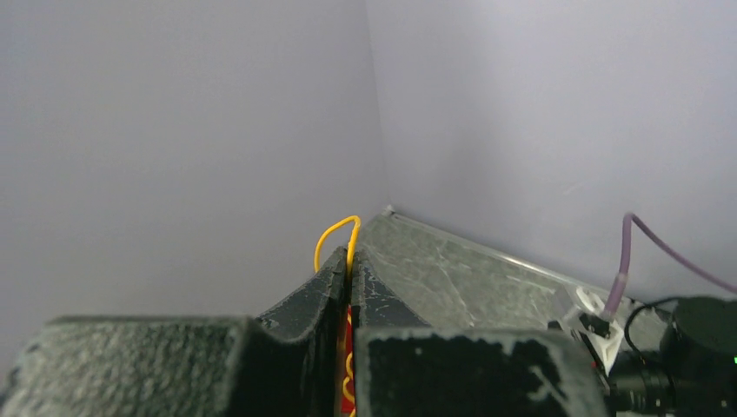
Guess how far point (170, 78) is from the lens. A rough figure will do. Approximately 54 cm
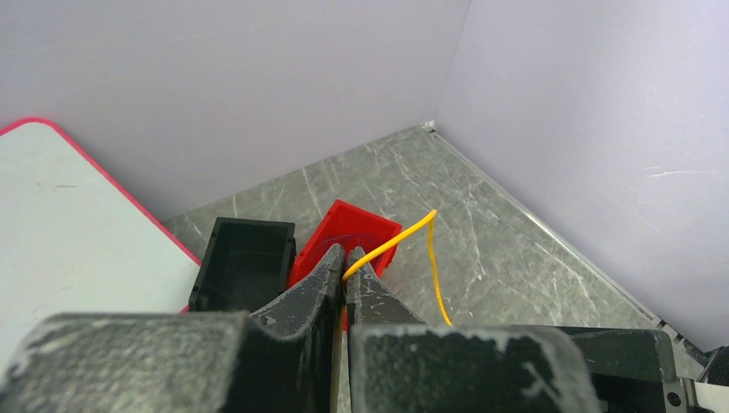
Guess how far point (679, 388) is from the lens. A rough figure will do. Approximately 17 cm
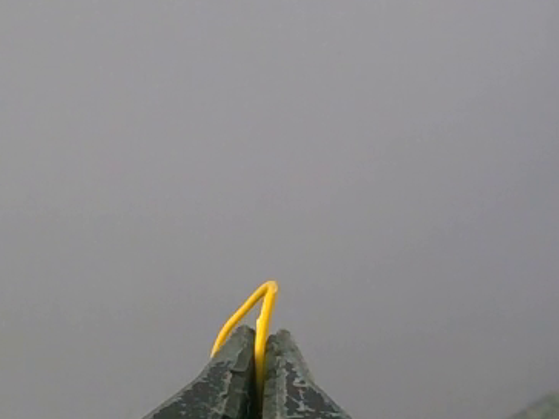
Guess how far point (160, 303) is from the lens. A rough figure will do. Approximately 67 cm
